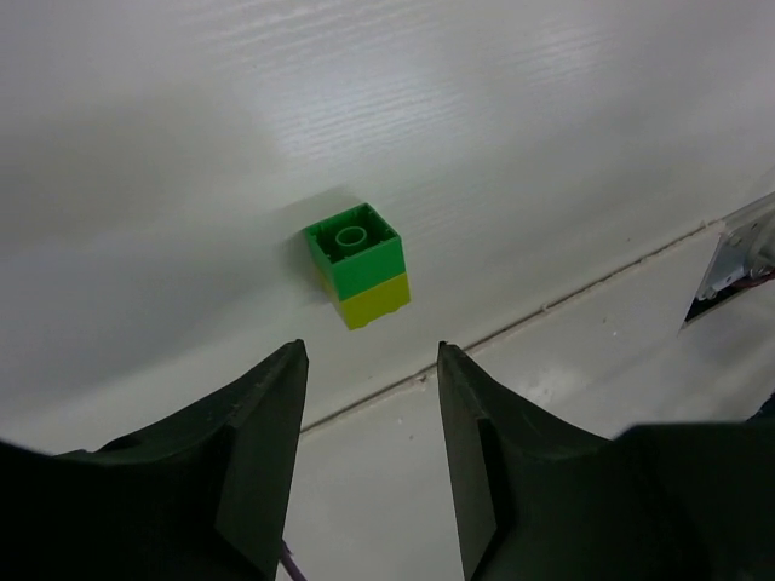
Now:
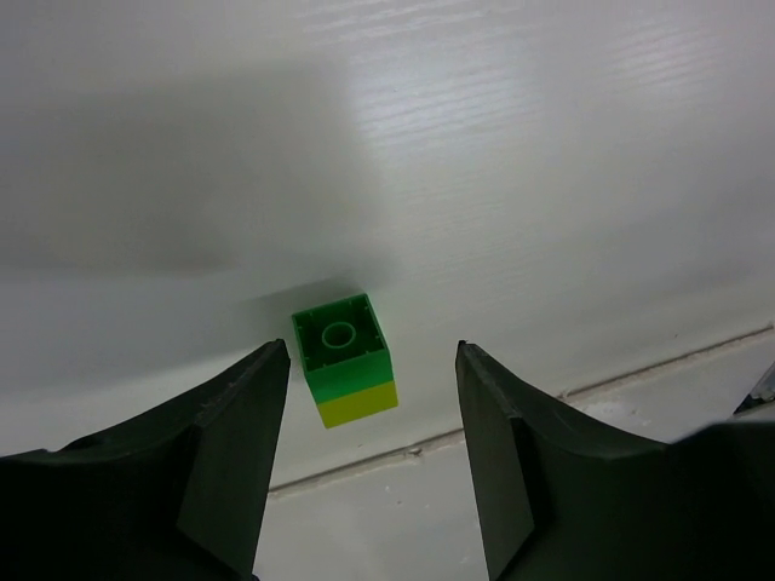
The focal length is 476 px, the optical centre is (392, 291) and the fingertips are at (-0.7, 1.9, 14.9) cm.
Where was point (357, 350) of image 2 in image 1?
[371, 242]
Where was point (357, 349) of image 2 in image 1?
[371, 242]
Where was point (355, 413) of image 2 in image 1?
[373, 312]
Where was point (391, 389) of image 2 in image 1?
[404, 281]
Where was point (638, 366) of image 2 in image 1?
[603, 273]
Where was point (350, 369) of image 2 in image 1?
[369, 259]
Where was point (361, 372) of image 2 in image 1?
[376, 263]
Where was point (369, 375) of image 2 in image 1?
[384, 267]
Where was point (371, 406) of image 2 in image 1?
[387, 303]
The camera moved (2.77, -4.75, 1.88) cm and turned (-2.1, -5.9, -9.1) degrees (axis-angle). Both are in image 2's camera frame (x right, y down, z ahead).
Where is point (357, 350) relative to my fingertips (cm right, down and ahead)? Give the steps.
In image 1: (371, 242)
Lens distortion: small
Corrected for the turn = (371, 242) rotated by (2.1, 5.9, 9.1) degrees = (429, 225)
Parallax in y = 225 - 350 = -125 px
Pixels from centre = 225 - 291 = -66 px
Depth = (focal length × move down - pixels from centre × move ahead) / parallax = (476 × (-4.75) - (-66) × 1.88) / (-125) = (-2261 - (-124.08)) / (-125) = -2136.92 / (-125) = 17.1 cm
Right of the camera = (x - centre x) × depth / focal length = (357 - 392) × 17.1 / 476 = -1.3 cm
Down from the camera = (y - centre y) × depth / focal length = (350 - 291) × 17.1 / 476 = 2.1 cm
Offset = (right, down, depth) - fingertips = (-1.3, 2.1, 17.1) - (-0.7, 1.9, 14.9) = (-0.6, 0.2, 2.2) cm
Between the fingers? no
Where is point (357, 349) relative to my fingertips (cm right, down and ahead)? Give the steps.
In image 1: (371, 242)
Lens distortion: small
Corrected for the turn = (371, 242) rotated by (2.1, 5.9, 9.1) degrees = (429, 225)
Parallax in y = 225 - 349 = -124 px
Pixels from centre = 225 - 291 = -66 px
Depth = (focal length × move down - pixels from centre × move ahead) / parallax = (476 × (-4.75) - (-66) × 1.88) / (-124) = (-2261 - (-124.08)) / (-124) = -2136.92 / (-124) = 17.2 cm
Right of the camera = (x - centre x) × depth / focal length = (357 - 392) × 17.2 / 476 = -1.3 cm
Down from the camera = (y - centre y) × depth / focal length = (349 - 291) × 17.2 / 476 = 2.1 cm
Offset = (right, down, depth) - fingertips = (-1.3, 2.1, 17.2) - (-0.7, 1.9, 14.9) = (-0.6, 0.2, 2.3) cm
Between the fingers? no
